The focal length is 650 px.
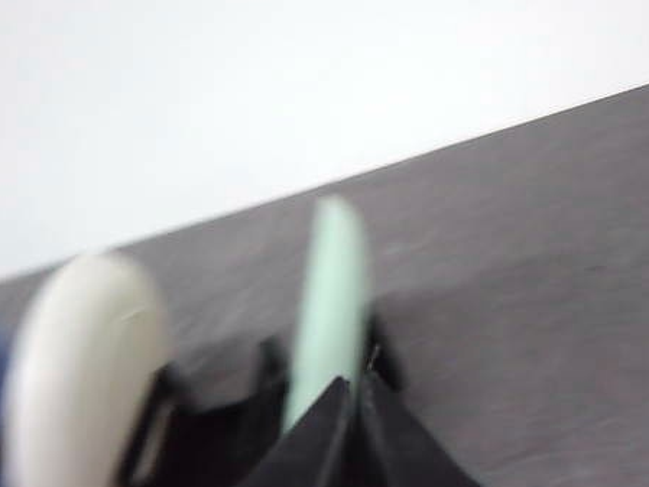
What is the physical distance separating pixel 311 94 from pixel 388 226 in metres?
0.194

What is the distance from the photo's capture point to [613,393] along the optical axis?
0.404 m

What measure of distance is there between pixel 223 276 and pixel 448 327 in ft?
0.985

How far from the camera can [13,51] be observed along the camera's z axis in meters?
0.772

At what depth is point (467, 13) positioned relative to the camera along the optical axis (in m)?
0.682

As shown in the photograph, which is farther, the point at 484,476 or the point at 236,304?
the point at 236,304

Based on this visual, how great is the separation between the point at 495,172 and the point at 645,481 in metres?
0.381

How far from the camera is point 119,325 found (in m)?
0.427

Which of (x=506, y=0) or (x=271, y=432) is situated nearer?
(x=271, y=432)

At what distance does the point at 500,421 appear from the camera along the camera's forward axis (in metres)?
0.423

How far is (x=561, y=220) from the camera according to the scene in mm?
566

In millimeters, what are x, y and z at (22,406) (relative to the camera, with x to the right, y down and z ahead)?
(-161, 87, 359)

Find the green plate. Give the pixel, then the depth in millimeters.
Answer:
(328, 299), 319 millimeters

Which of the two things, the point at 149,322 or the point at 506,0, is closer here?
the point at 149,322

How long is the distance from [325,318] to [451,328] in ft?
0.724

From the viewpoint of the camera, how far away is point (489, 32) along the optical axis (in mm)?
688

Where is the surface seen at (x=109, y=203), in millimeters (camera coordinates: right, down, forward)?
(-283, -53, 878)

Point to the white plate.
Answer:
(83,402)

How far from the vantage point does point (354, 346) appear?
33.4cm
